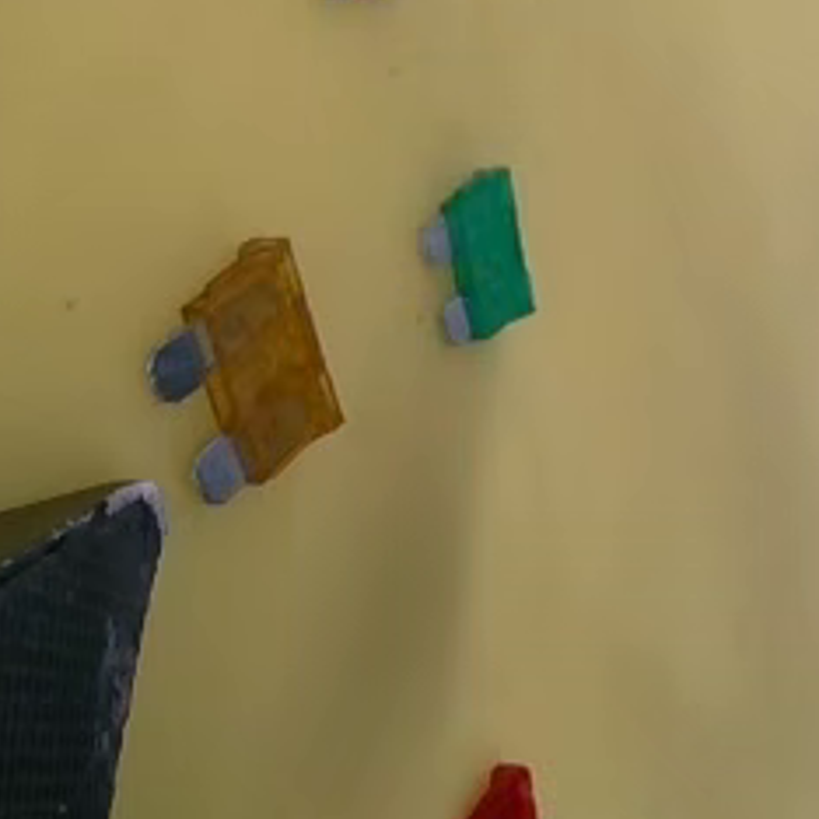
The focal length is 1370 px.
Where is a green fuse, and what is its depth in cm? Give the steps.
Location: (474, 232)
Edges: (462, 188), (489, 336)
Span in the image = sqrt((489 - 462)**2 + (336 - 188)**2) = 150 px
Actual span ~ 1.8 cm
Depth = focal length * actual span / span in the image = 1370 * 1.8 / 150 = 16.4 cm
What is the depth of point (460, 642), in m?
0.157
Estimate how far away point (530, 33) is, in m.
0.189
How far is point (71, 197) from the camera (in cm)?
10.1
